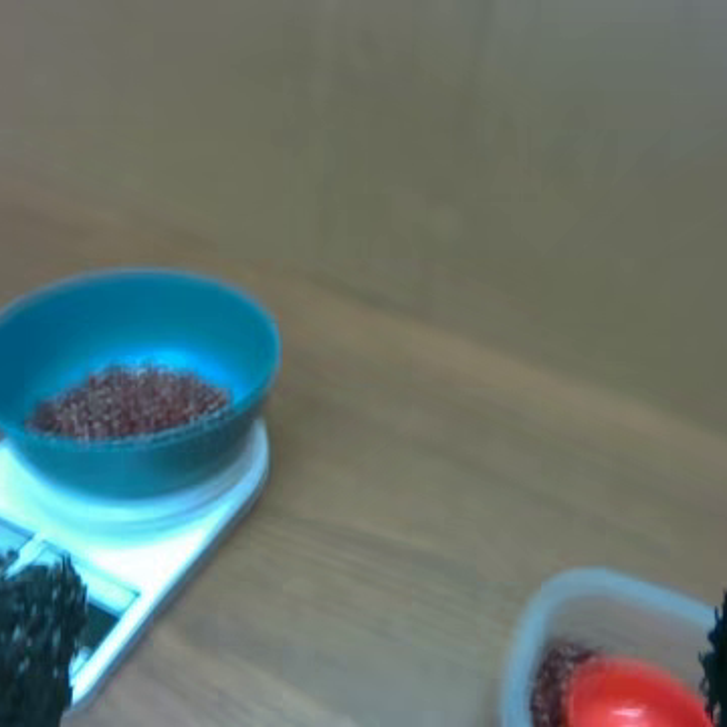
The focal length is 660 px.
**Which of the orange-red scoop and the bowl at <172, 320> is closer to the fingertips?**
the orange-red scoop

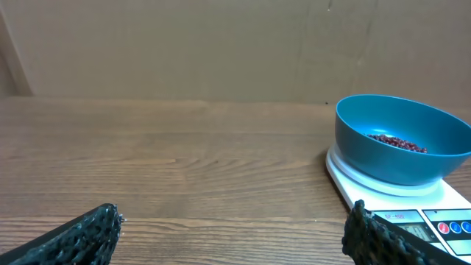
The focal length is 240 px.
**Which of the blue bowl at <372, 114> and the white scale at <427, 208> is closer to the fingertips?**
the white scale

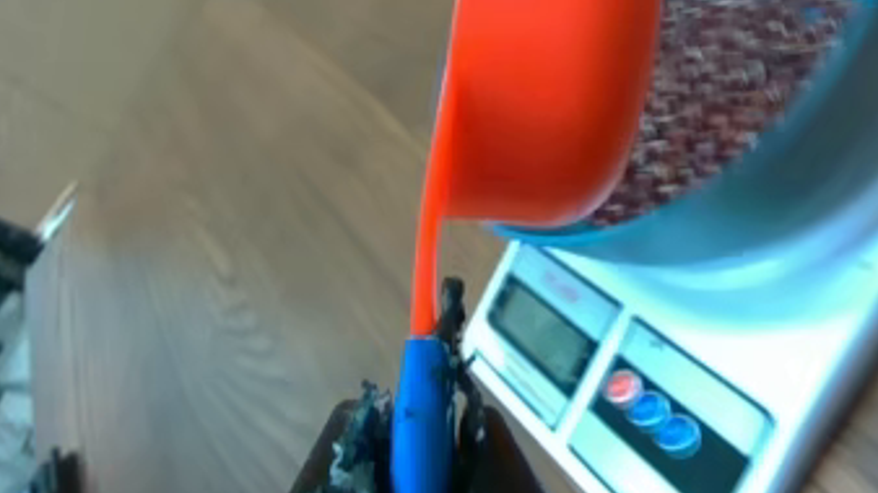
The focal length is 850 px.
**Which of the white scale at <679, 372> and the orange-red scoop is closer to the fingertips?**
the orange-red scoop

